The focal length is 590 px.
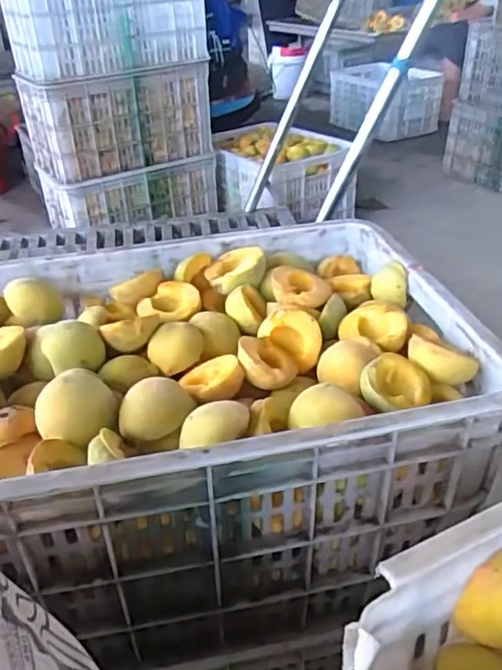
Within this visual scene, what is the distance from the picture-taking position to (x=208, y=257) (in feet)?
2.278

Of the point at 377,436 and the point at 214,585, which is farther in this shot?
the point at 214,585

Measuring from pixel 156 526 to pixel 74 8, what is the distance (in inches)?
57.34

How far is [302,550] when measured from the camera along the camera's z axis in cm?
52.1

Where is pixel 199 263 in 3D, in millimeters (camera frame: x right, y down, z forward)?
(-61, -83, 690)

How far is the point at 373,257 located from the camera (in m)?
0.746

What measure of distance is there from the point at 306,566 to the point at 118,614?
0.549 feet

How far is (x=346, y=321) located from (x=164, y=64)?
1.397 metres

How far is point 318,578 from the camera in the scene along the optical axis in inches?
21.19

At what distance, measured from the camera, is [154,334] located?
0.586 metres

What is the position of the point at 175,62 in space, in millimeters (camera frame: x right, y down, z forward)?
(-221, -792, 1729)

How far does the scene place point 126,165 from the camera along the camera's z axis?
184.2cm

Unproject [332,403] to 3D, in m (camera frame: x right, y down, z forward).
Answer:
(0.063, 0.053, 0.461)

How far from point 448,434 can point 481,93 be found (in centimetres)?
215.9

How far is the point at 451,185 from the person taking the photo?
2.476 metres

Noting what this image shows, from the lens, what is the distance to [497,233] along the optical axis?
2.182 m

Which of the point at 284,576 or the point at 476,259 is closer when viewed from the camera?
the point at 284,576

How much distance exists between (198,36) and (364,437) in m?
1.592

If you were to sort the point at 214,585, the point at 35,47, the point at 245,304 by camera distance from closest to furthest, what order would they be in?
the point at 214,585 → the point at 245,304 → the point at 35,47

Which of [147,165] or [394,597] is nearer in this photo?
[394,597]

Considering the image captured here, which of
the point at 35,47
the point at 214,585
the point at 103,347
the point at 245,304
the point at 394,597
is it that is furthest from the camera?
the point at 35,47

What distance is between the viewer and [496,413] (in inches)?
18.28

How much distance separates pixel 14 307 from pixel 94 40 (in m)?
1.233
